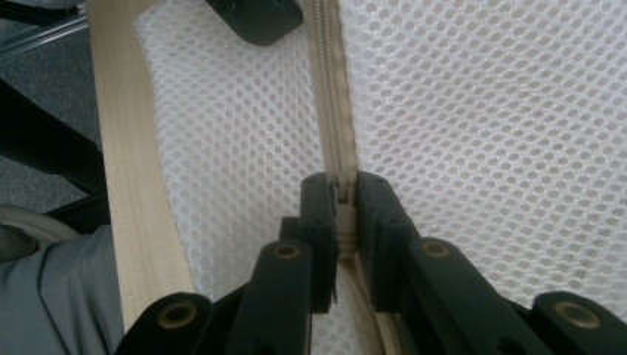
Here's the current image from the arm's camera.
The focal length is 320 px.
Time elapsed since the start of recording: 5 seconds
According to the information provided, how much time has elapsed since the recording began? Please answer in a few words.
5 seconds
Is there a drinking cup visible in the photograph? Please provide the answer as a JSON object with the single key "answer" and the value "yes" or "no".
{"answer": "no"}
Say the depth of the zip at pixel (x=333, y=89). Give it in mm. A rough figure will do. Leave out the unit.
103
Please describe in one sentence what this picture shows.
A black robotic or hand-held gripper is positioned at a beige zipper on white mesh fabric, which lies on a light wood-coloured surface.
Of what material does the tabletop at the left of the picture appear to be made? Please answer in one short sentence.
It appears to be made of wood or a wood-effect material.
